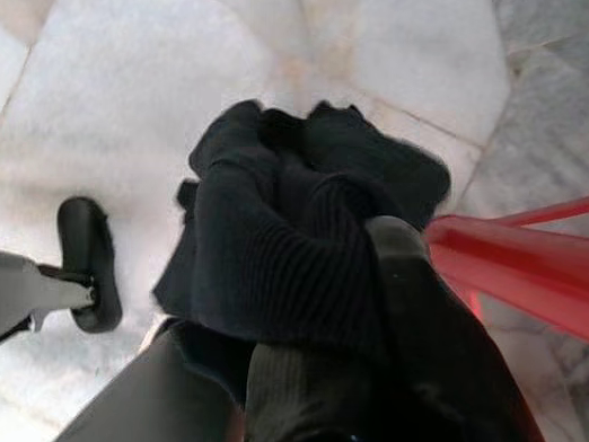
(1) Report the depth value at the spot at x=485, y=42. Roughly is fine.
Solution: 25in.
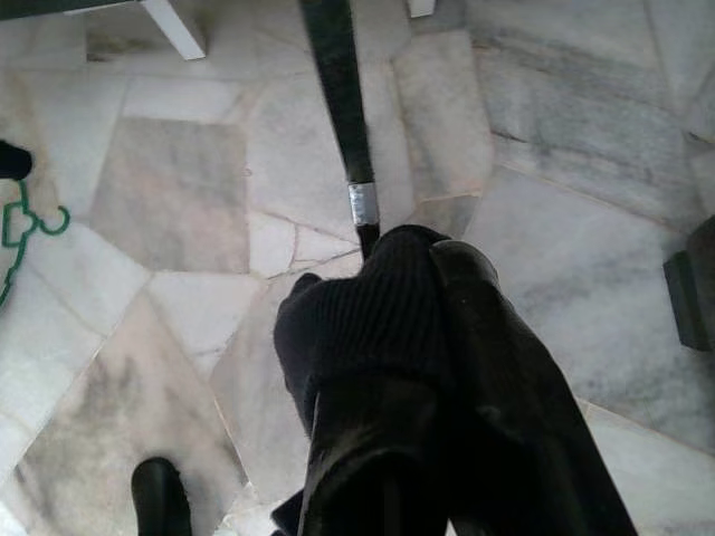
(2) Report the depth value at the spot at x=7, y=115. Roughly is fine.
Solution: 31in.
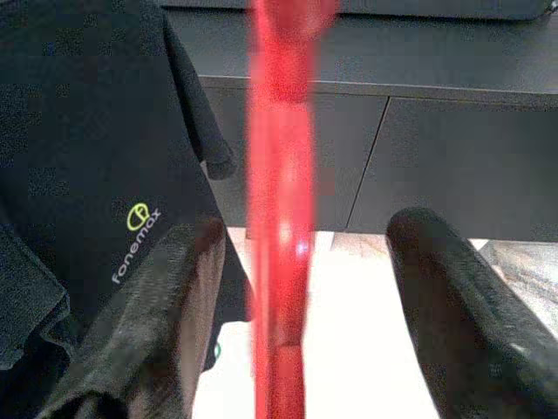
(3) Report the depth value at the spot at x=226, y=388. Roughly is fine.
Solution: 28in.
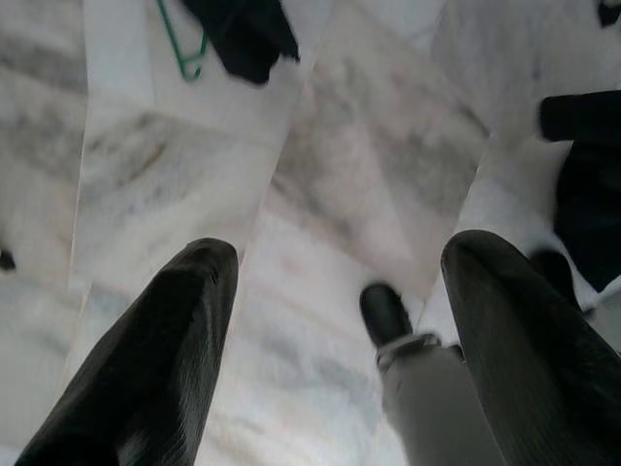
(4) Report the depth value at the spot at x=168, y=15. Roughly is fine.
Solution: 26in.
